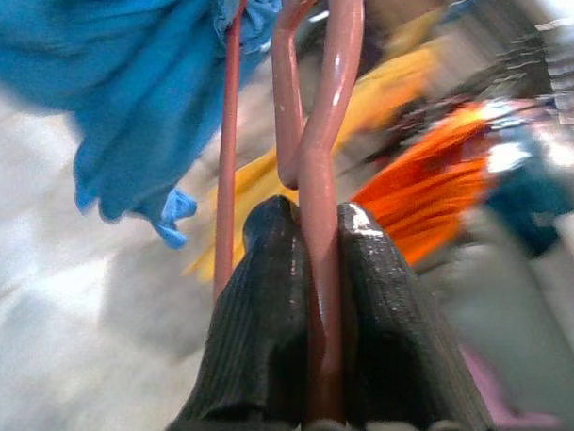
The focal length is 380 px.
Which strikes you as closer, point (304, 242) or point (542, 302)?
point (304, 242)

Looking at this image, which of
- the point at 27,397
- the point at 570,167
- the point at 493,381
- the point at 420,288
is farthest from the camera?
the point at 570,167

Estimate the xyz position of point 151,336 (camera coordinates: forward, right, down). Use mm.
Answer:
(853, -305, 272)

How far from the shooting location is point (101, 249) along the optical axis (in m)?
0.88

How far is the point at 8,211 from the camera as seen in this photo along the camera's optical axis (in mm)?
805

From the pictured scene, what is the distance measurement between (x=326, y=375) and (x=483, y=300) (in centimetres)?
84.1

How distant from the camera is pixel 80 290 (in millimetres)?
813

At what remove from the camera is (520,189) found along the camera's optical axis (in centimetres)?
98.6

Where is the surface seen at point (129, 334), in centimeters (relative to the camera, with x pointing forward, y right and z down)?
(82.7, -34.4, 25.9)

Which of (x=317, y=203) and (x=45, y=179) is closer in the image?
(x=317, y=203)

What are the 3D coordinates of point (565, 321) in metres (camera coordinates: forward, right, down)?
(0.890, 0.650, 0.247)

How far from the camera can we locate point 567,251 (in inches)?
36.18

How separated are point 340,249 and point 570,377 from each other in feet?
3.34

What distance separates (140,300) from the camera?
2.887ft

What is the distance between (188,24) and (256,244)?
0.22 m

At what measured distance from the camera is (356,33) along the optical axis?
8.6 cm

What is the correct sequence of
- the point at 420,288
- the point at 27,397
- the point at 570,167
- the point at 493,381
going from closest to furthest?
the point at 420,288 < the point at 27,397 < the point at 493,381 < the point at 570,167

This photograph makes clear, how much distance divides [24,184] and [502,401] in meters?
1.17

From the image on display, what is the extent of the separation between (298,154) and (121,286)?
88.8cm

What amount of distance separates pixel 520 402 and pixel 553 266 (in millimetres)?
339

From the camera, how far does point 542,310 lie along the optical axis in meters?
0.84

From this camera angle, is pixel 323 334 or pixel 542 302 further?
pixel 542 302

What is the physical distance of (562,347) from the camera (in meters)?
0.83
